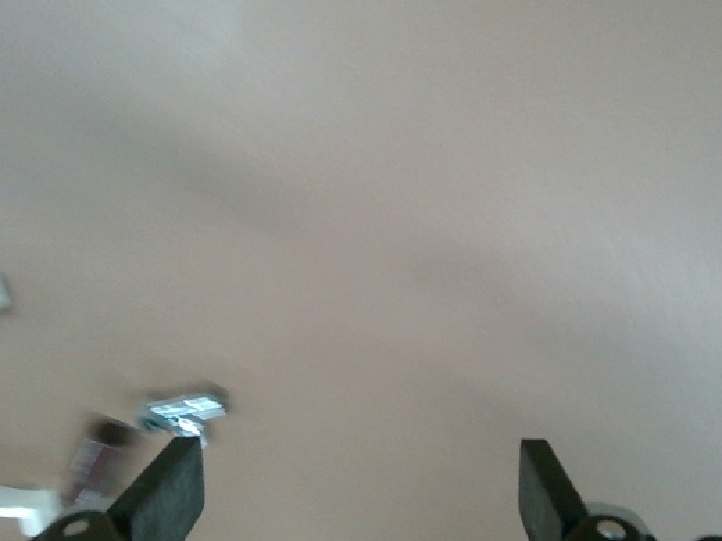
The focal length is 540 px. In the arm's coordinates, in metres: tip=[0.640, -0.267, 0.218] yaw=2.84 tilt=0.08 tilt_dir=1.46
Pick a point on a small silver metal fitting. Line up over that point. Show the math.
Small silver metal fitting: pixel (183, 409)
Where the gripper would land: (375, 300)
Gap right in the image ≈ -0.137 m
Gap up in the image ≈ -0.073 m
Image right, in the arm's axes = (cos(yaw), sin(yaw)) = (cos(2.84), sin(2.84)) = (-0.955, 0.297)
Image up, in the arm's axes = (-sin(yaw), cos(yaw)) = (-0.297, -0.955)
Move = gap right × image right + gap up × image up = -0.137 × (-0.955, 0.297) + (-0.073) × (-0.297, -0.955) = (0.153, 0.029) m
New position = tip + move = (0.640, -0.267) + (0.153, 0.029) = (0.793, -0.238) m
Distance to move = √(0.153² + 0.029²) = 0.156 m
Lined up before moving (within 0.02 m)? 0.156 ≥ 0.02, so no
